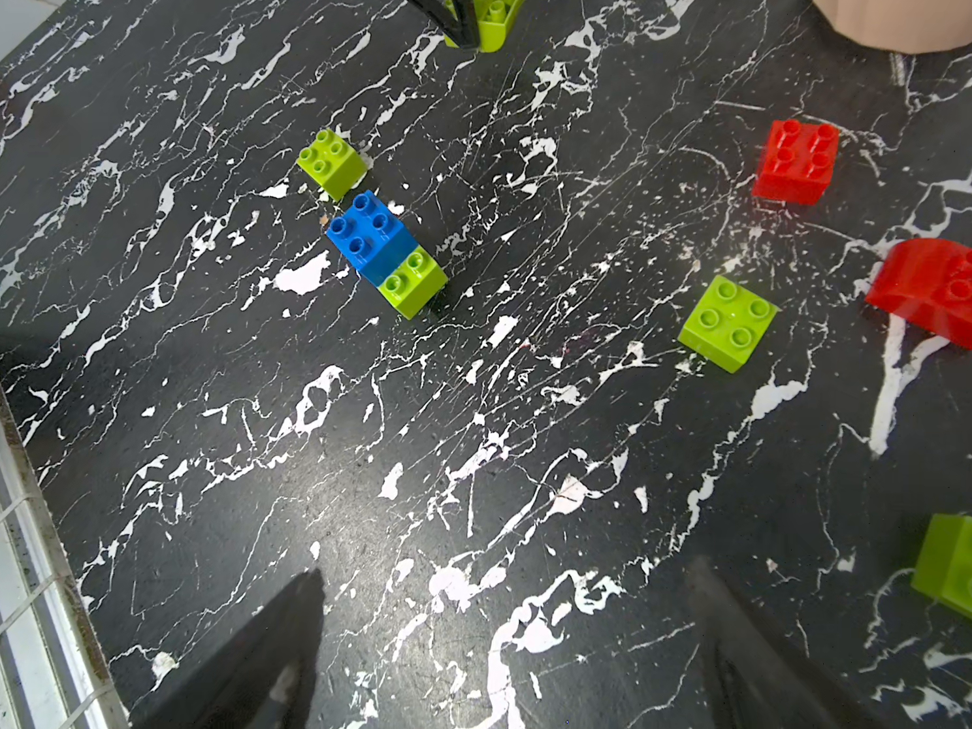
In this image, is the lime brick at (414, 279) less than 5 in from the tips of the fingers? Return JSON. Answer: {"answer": false}
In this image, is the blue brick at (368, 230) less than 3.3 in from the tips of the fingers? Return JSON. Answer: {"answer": false}
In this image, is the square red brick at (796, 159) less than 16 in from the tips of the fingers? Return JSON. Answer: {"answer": true}
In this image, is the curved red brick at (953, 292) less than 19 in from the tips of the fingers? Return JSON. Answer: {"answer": true}
